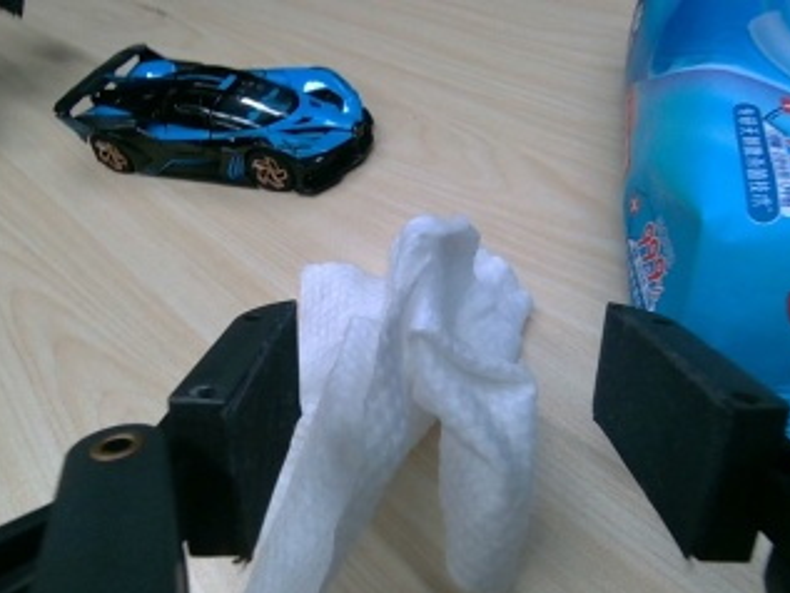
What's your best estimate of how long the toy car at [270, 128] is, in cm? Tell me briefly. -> Around 15.3 cm, longest side.
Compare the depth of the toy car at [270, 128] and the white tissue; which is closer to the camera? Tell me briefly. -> Closer: the white tissue
